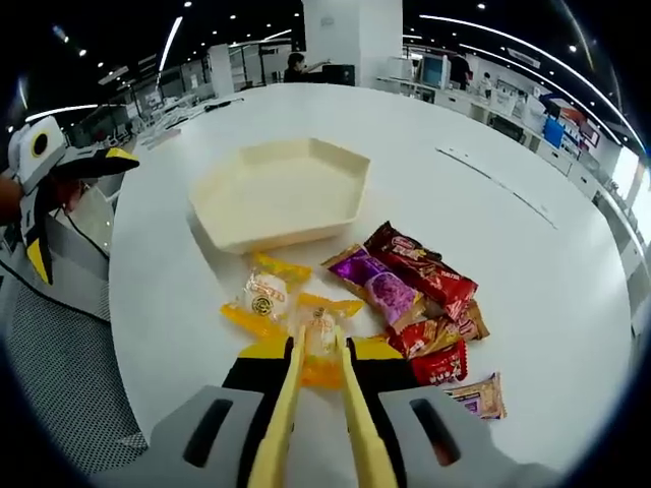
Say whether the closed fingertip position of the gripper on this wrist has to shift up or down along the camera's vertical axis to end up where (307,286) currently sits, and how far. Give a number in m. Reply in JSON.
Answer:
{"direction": "up", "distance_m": 0.022}

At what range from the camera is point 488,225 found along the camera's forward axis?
21.0 centimetres

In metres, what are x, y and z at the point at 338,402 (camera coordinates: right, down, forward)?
(0.010, 0.101, 0.111)

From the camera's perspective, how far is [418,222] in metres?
0.216

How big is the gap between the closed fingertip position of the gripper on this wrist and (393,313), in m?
0.036

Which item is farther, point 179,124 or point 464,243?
point 179,124

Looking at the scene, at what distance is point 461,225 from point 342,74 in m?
2.776

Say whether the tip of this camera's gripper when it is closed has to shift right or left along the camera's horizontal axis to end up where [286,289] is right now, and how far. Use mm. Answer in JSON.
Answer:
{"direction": "left", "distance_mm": 38}

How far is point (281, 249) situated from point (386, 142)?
0.992 ft

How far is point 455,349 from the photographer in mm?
111

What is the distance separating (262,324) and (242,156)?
249 millimetres

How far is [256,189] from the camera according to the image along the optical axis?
25.9cm

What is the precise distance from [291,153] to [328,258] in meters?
0.193

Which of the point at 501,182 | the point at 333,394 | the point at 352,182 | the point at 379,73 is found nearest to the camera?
the point at 333,394

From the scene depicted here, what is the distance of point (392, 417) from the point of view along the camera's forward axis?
4.5 centimetres

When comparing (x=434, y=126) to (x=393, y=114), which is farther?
(x=393, y=114)

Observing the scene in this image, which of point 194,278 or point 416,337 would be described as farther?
point 194,278

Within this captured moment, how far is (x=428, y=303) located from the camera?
0.141 m

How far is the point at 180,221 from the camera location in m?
0.237

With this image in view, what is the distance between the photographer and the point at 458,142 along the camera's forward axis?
1.293 ft

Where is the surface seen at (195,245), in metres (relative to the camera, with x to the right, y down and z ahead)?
(-0.138, 0.001, 0.207)

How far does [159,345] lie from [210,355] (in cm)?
5.7

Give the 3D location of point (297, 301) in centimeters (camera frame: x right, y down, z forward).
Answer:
(-1.8, 4.1, 15.4)

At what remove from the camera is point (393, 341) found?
126 millimetres

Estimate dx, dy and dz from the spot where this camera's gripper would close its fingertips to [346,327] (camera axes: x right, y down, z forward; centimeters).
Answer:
(0.6, 0.5, 2.1)

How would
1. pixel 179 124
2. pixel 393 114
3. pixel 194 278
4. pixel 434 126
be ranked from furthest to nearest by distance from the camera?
pixel 179 124, pixel 393 114, pixel 434 126, pixel 194 278

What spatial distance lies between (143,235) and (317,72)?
286.3 cm
